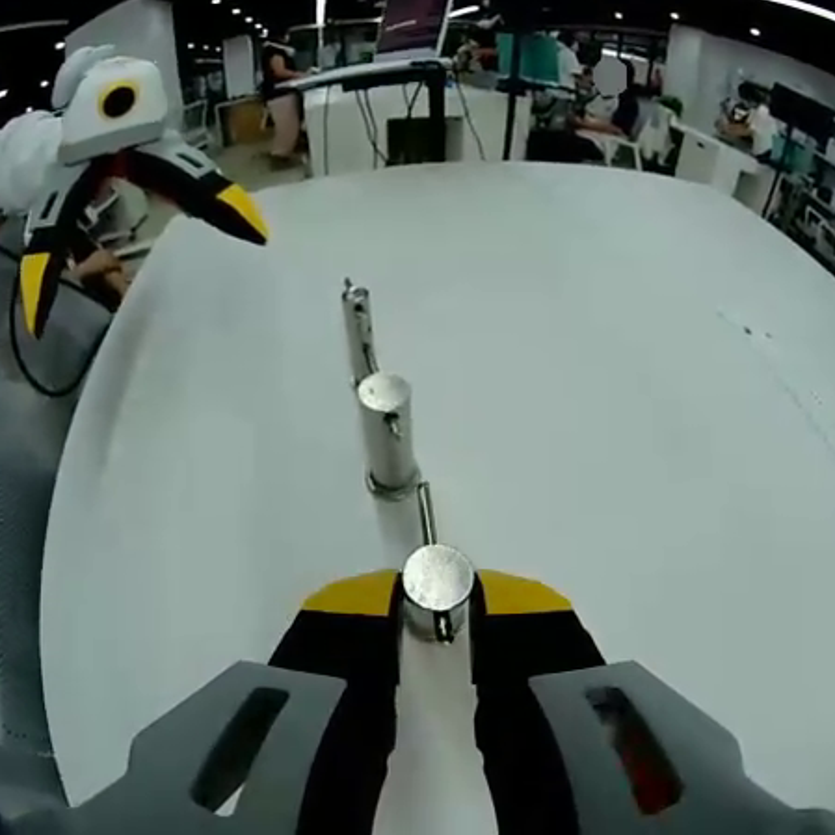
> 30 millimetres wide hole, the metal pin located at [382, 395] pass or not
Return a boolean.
true
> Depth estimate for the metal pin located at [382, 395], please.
142 millimetres
